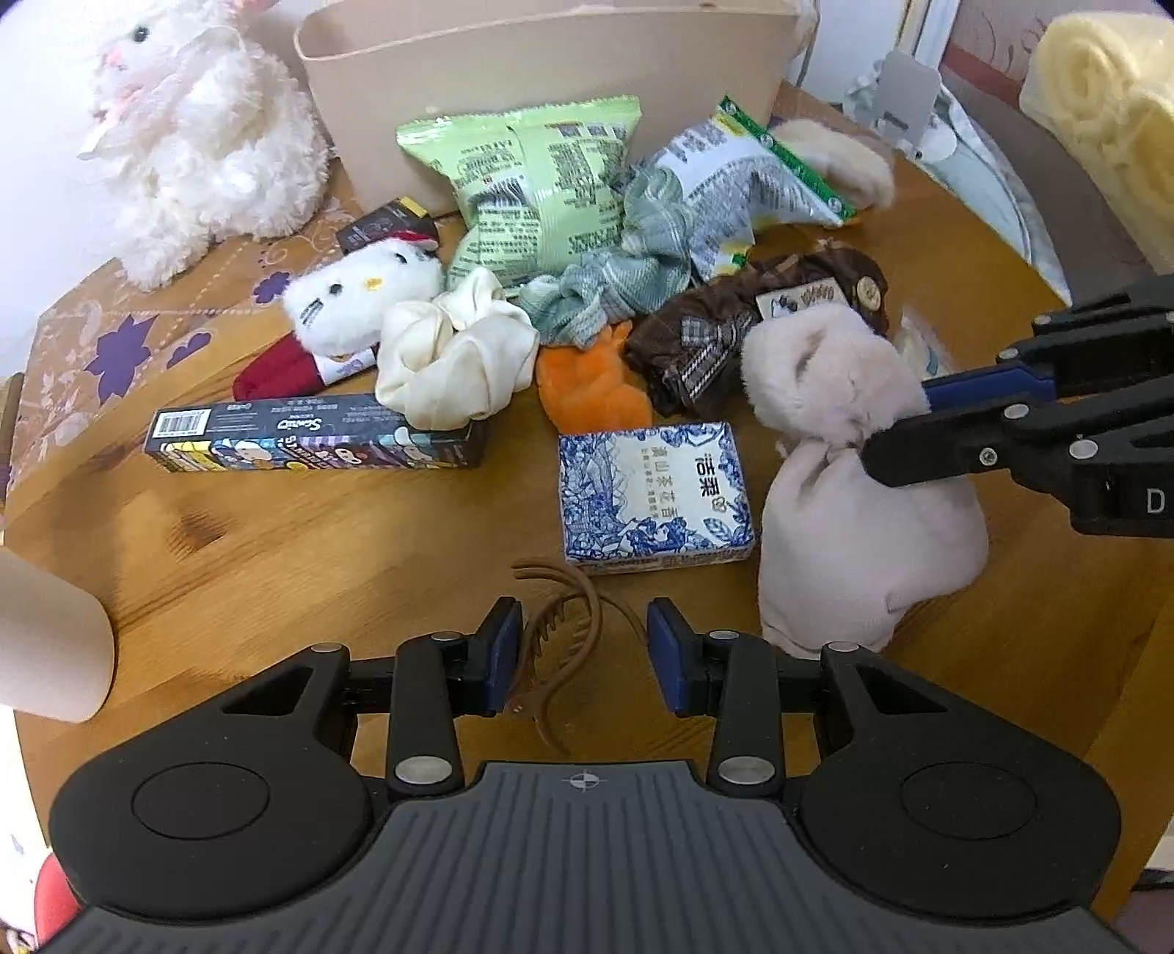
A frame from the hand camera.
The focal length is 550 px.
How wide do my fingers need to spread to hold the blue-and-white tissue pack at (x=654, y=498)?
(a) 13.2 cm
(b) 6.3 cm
(b) 6.3 cm
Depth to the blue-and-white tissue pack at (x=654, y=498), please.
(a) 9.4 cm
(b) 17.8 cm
(b) 17.8 cm
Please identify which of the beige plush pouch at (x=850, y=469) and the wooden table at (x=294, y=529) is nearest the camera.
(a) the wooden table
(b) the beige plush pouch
(b) the beige plush pouch
